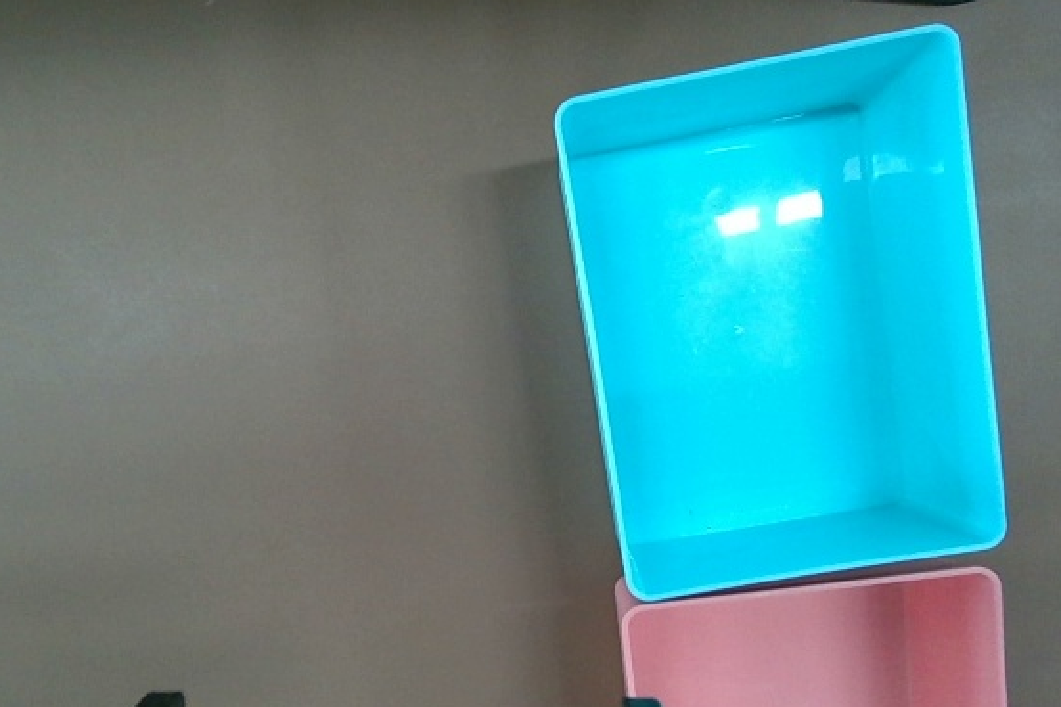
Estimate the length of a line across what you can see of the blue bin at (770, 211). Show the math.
Real size: about 32.1 cm
Edge pixels: (752, 61), (830, 570)
Size in the image = sqrt((830 - 752)^2 + (570 - 61)^2) = 515 px
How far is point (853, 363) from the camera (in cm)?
55.7
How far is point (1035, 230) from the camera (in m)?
0.54
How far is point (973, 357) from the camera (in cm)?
46.0
